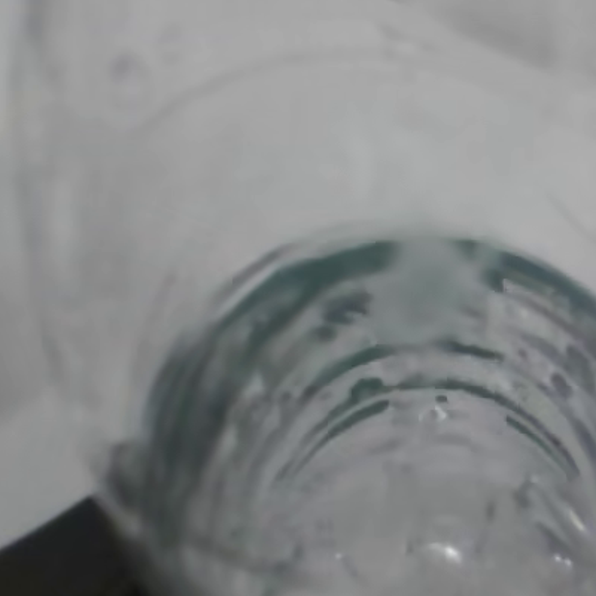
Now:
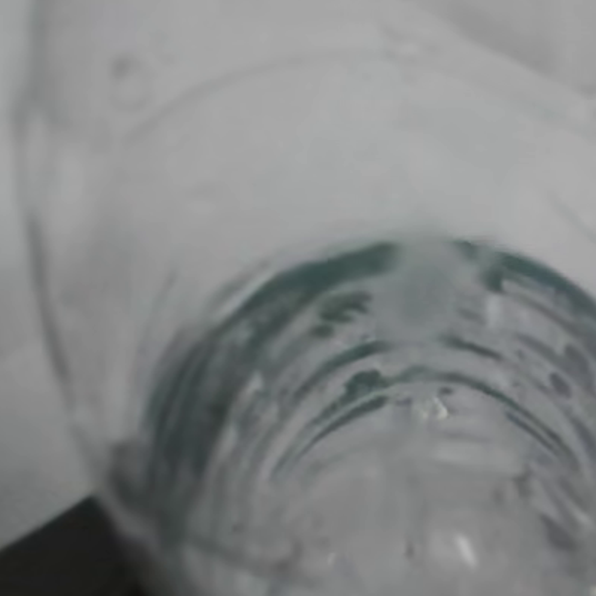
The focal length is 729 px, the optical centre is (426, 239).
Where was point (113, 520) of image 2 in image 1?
on the gripper
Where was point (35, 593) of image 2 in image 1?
on the gripper
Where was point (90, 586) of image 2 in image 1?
on the gripper
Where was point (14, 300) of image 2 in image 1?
out of view
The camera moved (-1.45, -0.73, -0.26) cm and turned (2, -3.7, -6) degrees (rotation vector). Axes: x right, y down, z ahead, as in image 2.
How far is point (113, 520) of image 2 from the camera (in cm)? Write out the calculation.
In image 1: it moves with the camera, so can't triangulate
Depth ≈ 7.7 cm
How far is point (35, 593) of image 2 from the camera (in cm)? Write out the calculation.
In image 1: it moves with the camera, so can't triangulate
Depth ≈ 6.2 cm
